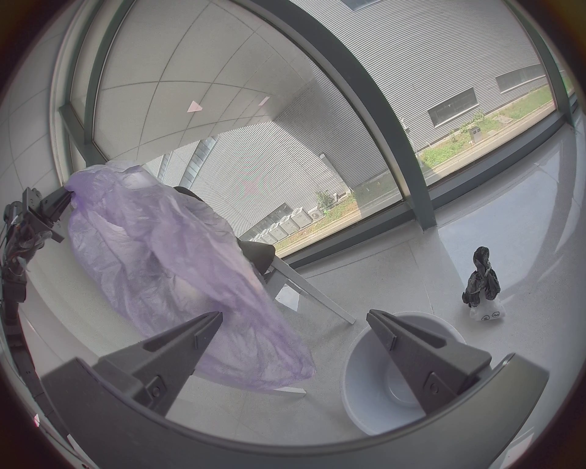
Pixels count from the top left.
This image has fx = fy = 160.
Q: I'd like the distance from the camera to the point at (x=329, y=195).
A: 68.9 cm
Q: closer to camera: the point at (x=298, y=298) or the point at (x=357, y=108)?
A: the point at (x=357, y=108)
Q: Between the point at (x=403, y=163) and the point at (x=323, y=269), which is nearer the lens?
A: the point at (x=403, y=163)
Q: Please tell me the depth of the point at (x=403, y=240) as seen from the camera.
A: 57.3 cm
